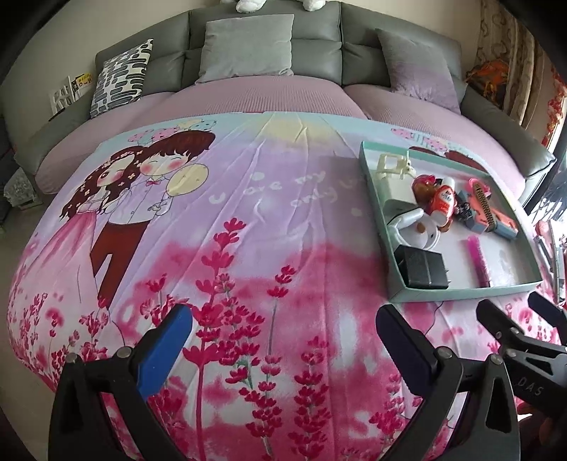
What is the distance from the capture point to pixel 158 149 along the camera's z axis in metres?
0.328

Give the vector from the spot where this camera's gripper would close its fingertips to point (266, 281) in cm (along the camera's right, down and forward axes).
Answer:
(-1.3, -0.2, 5.6)

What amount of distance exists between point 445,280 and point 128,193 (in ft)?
1.353

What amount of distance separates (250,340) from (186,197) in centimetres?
19.3

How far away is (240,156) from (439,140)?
0.478 m

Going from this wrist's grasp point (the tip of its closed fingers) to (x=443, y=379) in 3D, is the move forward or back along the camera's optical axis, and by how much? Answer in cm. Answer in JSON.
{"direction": "back", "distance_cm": 8.3}

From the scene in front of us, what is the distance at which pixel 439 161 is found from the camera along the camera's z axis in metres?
0.278

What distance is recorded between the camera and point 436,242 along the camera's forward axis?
0.619 feet

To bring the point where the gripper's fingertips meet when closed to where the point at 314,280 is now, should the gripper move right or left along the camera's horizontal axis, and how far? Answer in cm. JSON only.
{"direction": "right", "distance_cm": 2.9}

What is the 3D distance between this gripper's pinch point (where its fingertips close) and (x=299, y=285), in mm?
55

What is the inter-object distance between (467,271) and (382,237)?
0.125 m

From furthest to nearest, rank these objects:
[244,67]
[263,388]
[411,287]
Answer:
[244,67]
[411,287]
[263,388]

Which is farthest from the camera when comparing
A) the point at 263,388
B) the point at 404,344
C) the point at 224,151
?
the point at 224,151

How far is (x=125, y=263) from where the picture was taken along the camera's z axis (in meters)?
0.194

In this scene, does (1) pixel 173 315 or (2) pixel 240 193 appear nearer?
(1) pixel 173 315

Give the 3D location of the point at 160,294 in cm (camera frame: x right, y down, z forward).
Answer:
(-11.3, 4.6, 17.6)

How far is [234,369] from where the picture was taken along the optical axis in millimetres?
140

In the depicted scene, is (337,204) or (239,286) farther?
(337,204)

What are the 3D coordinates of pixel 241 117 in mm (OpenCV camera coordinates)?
(-87, -267, 399)

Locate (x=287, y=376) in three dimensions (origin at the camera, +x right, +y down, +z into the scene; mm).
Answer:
(4, 95, 137)

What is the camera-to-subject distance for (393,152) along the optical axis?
28.5 cm

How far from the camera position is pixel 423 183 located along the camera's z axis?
0.221 meters

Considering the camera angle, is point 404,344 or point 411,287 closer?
point 404,344

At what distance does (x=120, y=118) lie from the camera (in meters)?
0.582

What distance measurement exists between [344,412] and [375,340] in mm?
62

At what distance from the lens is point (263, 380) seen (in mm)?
135

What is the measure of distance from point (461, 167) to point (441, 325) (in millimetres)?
297
